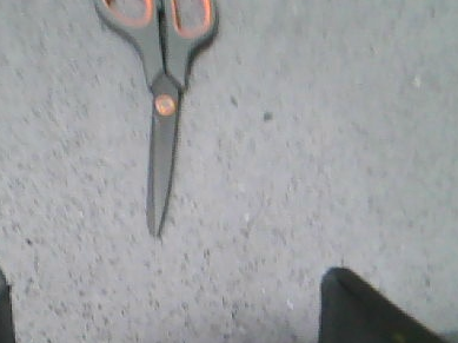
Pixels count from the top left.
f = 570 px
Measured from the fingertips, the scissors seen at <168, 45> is 25.5 centimeters away.
